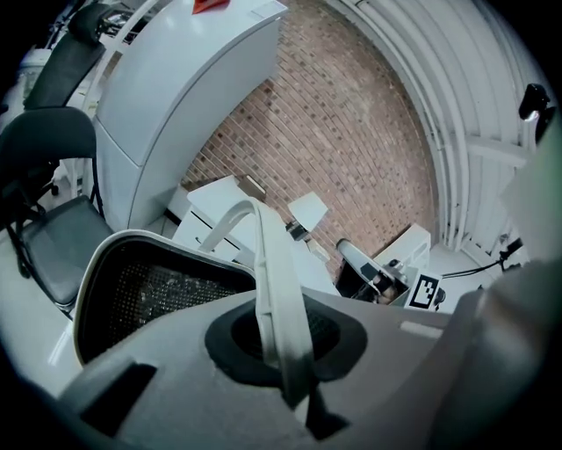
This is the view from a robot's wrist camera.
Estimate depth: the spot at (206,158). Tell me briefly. The distance between the lens and the spot at (206,158) is 93 centimetres.
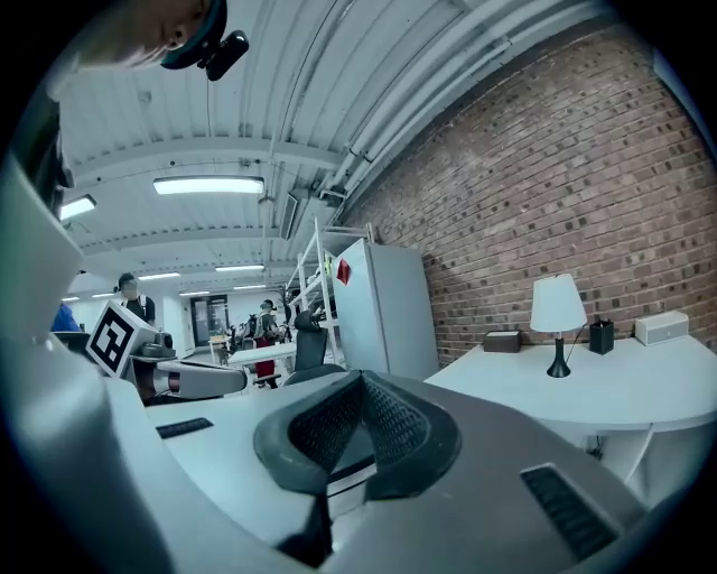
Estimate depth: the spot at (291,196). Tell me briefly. The distance between the lens and the spot at (291,196) is 199 centimetres.
